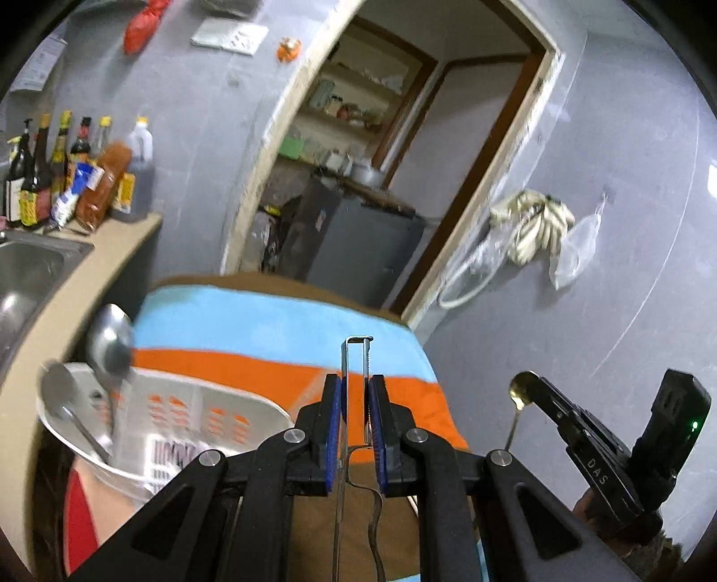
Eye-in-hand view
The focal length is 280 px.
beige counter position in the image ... (121, 251)
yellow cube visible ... no
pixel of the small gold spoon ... (522, 392)
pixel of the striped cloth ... (251, 331)
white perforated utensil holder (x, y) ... (179, 425)
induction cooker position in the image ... not visible
